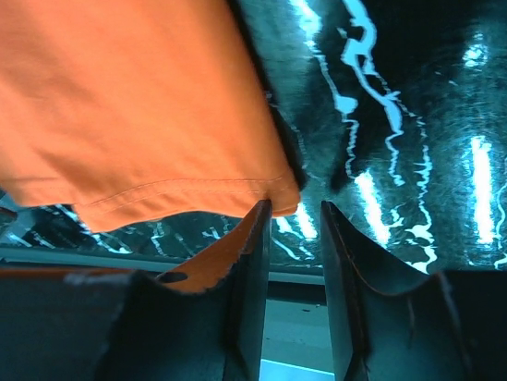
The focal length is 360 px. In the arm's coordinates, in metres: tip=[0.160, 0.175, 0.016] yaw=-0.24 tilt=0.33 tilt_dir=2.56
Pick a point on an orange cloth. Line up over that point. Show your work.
Orange cloth: pixel (136, 119)
Going straight down, the gripper lands at: (297, 204)
Gap right in the image: about -0.065 m
Gap up in the image: about 0.033 m
Image right, in the arm's axes = (cos(yaw), sin(yaw)) = (cos(-0.24), sin(-0.24)) = (0.971, -0.238)
Image up, in the arm's axes = (-sin(yaw), cos(yaw)) = (0.238, 0.971)
Move = gap right * image right + gap up * image up = -0.065 * (0.971, -0.238) + 0.033 * (0.238, 0.971) = (-0.055, 0.048) m
Target = tip + move = (0.160, 0.175) + (-0.055, 0.048) = (0.105, 0.223) m
Distance to move = sqrt((-0.055)^2 + 0.048^2) = 0.073 m
Lined up to begin with (within 0.02 m)? 0.073 >= 0.02, so no
